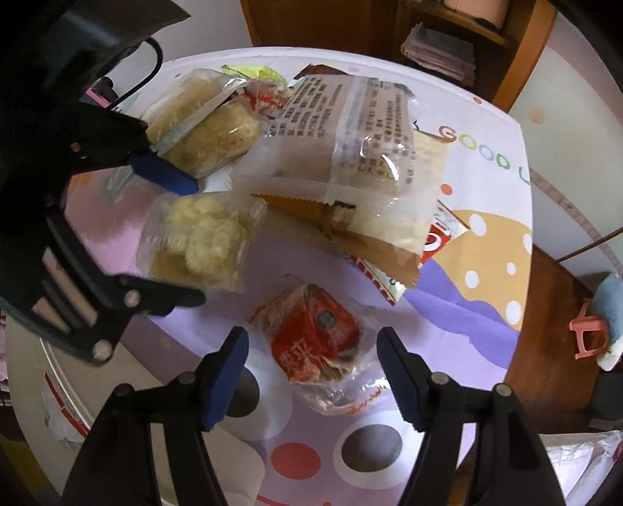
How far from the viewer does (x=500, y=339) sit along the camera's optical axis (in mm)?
127

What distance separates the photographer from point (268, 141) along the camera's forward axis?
0.362 ft

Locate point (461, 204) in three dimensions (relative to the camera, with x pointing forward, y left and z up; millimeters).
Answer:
(153, -116, 49)

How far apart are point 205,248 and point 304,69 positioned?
0.222 metres

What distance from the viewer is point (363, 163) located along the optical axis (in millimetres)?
101

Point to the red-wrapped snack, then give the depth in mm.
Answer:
(316,342), 108 mm

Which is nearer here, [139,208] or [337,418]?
[337,418]

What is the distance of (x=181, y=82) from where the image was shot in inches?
6.41

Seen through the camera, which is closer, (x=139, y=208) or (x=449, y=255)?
(x=449, y=255)

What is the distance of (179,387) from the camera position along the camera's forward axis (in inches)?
2.63

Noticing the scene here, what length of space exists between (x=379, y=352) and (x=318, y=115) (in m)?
0.122

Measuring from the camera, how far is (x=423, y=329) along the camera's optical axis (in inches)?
5.34

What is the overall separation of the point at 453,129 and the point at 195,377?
0.883ft

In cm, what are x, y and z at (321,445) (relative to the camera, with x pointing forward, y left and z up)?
(12.3, -0.6, -11.5)

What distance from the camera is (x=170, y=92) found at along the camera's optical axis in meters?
0.159

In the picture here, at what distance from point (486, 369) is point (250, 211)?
196mm

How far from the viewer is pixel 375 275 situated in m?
0.138

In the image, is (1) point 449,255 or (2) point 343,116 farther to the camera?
(1) point 449,255
